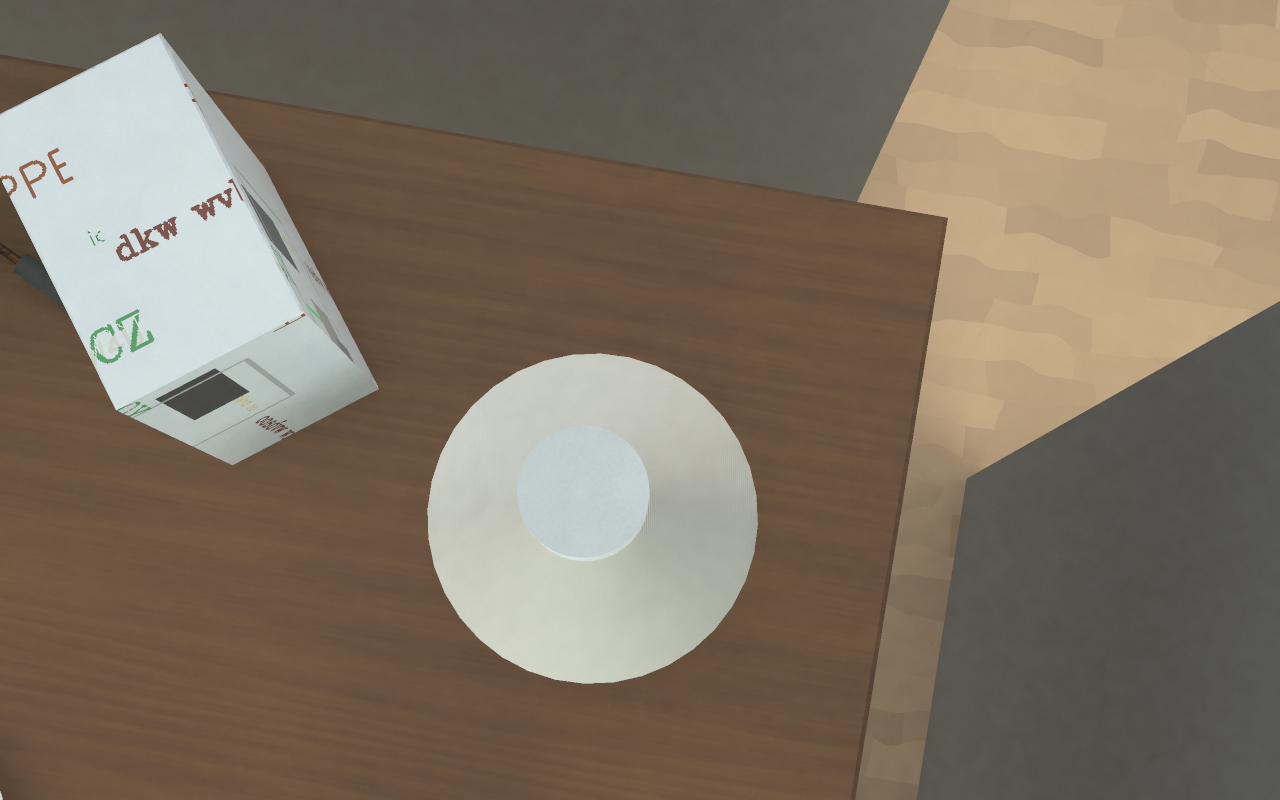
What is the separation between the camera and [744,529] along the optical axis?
509 millimetres

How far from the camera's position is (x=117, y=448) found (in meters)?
0.754

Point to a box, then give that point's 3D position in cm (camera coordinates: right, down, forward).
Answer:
[177,257], at (-14.1, -4.3, 59.2)

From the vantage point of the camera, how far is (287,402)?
69.6cm

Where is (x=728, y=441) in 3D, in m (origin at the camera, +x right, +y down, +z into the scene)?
(0.023, 0.011, 0.514)

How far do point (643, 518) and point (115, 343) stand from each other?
0.734 feet

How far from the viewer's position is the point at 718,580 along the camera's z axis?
0.502 metres

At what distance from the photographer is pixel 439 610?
74.5cm

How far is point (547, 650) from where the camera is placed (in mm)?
499

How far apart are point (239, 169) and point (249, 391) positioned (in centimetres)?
7.5

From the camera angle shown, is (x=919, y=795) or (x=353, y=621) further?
(x=919, y=795)

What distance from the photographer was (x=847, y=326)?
759 mm

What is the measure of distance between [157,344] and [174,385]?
1.4 centimetres

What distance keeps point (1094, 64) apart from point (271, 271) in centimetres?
127.1

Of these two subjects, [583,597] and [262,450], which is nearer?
[583,597]

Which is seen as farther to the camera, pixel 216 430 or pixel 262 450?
pixel 262 450

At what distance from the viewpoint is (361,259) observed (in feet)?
2.504

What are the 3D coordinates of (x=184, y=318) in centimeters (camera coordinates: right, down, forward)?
(-13.8, -2.5, 58.9)
